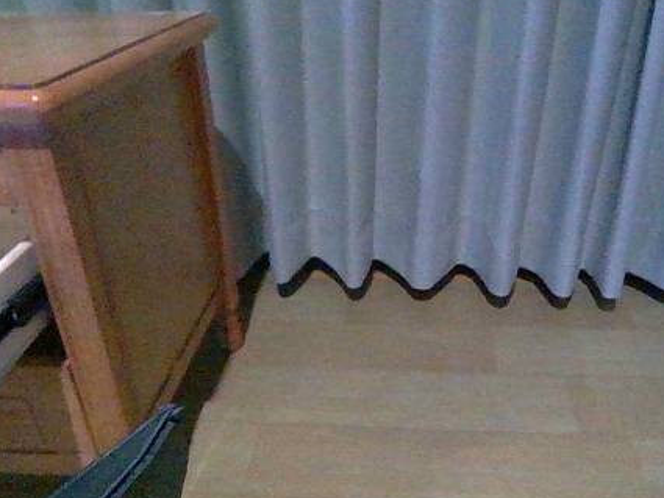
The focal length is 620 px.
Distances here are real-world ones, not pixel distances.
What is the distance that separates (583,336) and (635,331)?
97 millimetres

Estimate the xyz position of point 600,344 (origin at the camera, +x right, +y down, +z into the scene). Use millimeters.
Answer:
(456, 161, 1013)

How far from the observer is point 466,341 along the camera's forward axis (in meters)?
1.028

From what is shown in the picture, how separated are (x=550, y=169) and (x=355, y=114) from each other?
1.075 ft

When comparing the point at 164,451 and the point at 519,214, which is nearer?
the point at 164,451

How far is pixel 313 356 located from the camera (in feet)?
3.281

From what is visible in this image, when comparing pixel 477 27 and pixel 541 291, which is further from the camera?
pixel 541 291

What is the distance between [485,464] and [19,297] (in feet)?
1.889

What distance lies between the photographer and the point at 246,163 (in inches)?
41.34

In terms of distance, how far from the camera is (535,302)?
1.129 metres

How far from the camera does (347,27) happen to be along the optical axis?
2.976 ft

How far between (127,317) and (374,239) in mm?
567

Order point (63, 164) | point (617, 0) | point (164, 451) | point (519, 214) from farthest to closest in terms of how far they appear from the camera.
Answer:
point (519, 214) → point (617, 0) → point (63, 164) → point (164, 451)

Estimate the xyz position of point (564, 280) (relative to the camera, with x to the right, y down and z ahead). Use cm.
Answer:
(40.8, 5.4, 105.8)

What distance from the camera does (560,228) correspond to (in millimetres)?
1035

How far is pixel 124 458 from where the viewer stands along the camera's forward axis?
0.085 m

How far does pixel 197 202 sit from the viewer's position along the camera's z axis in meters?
0.830
